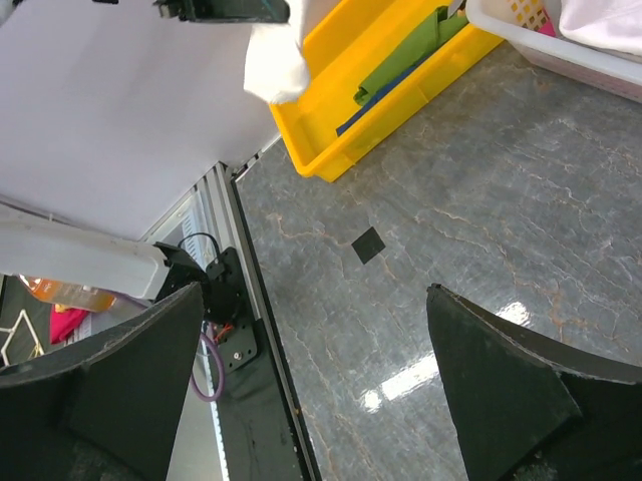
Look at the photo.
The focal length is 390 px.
> depth from camera for the spot at pixel 485,272
Report lengths in cm. Reply in plain English.
It's about 40.1 cm away.
> Is the spot at pixel 455,340 located more distant from the camera compared to the spot at pixel 207,92? True or false?
false
> Tell me how far into the scene the spot at pixel 77,295 sits, measured from the camera. Report lengths in cm. Reply in plain English.
Somewhere near 78.4 cm.
> Estimate the real-world distance between the spot at pixel 274,174 and the spot at pixel 207,92. Report lengths in cm. Reply in plain English.
About 18.7 cm, straight-line.
> How much distance separates the camera from the spot at pixel 165,399? Report lengths in cm. Reply in plain English.
Roughly 11.2 cm.
> What's the camera's distance to the spot at pixel 192,78? Report lengths in cm. Reply in plain English.
Somewhere near 64.9 cm.
> Camera distance of the spot at pixel 274,174? Report lengths in cm. Reply in plain English.
Depth: 66.5 cm.
